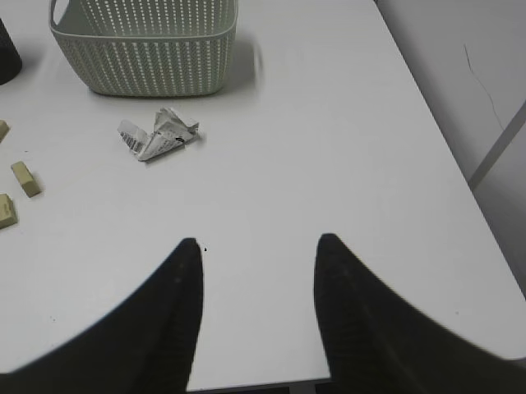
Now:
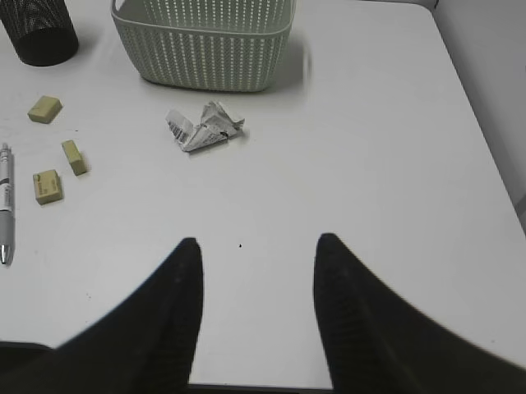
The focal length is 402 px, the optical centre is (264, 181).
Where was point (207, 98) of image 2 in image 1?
[158, 105]
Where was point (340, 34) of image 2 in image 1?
[288, 30]
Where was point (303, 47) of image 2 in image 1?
[253, 45]
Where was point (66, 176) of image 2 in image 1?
[18, 199]
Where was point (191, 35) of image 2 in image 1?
[134, 43]
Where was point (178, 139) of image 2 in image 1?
[133, 149]
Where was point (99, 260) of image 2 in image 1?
[60, 281]
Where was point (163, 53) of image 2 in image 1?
[109, 64]
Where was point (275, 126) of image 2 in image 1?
[231, 127]
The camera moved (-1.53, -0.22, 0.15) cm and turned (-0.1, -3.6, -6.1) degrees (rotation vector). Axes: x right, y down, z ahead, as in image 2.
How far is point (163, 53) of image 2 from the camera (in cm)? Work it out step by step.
Match in image 1: (109, 64)
Lens distortion: small
Corrected for the turn = (109, 64) rotated by (0.1, 3.6, 6.1) degrees = (150, 52)
Shift in x = 150 - 163 = -13 px
Pixels from centre = 150 - 264 = -114 px
Depth = (focal length · move right - pixels from centre · move ahead) / shift = (402 · (-1.53) - (-114) · 0.15) / (-13) = (-615.06 - (-17.1)) / (-13) = -597.96 / (-13) = 46.0 cm
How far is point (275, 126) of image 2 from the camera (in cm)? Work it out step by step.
Match in image 1: (231, 127)
Lens distortion: small
Corrected for the turn = (231, 127) rotated by (0.1, 3.6, 6.1) degrees = (262, 125)
Shift in x = 262 - 275 = -13 px
Pixels from centre = 262 - 264 = -2 px
Depth = (focal length · move right - pixels from centre · move ahead) / shift = (402 · (-1.53) - (-2) · 0.15) / (-13) = (-615.06 - (-0.3)) / (-13) = -614.76 / (-13) = 47.3 cm
